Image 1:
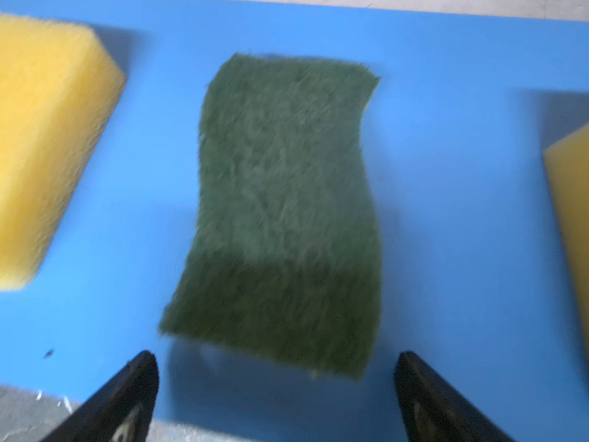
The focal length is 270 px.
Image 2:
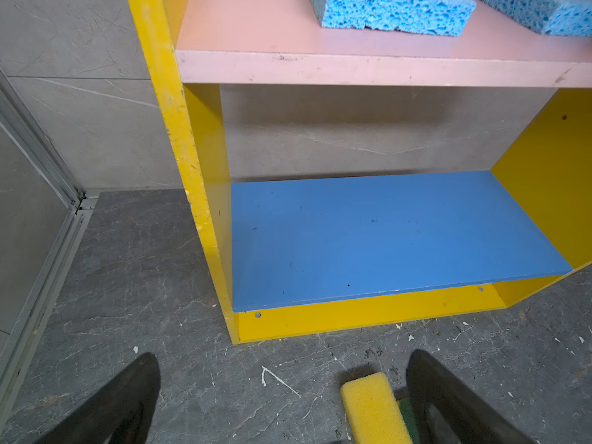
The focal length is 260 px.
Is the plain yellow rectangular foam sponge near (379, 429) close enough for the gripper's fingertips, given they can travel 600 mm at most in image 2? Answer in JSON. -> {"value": true}
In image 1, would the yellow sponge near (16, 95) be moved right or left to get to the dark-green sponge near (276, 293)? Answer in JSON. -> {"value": "right"}
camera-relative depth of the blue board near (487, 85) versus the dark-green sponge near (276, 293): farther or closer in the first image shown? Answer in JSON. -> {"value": "farther"}
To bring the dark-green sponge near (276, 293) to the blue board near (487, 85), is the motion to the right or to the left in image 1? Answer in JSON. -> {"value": "right"}
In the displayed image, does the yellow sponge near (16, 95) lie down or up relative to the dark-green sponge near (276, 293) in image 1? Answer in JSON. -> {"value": "up"}
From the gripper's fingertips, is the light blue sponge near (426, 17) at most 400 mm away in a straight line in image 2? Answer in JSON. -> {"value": true}
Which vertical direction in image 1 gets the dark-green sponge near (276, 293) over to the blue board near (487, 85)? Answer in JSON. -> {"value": "up"}
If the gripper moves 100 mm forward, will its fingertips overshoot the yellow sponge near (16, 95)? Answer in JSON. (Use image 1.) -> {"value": true}
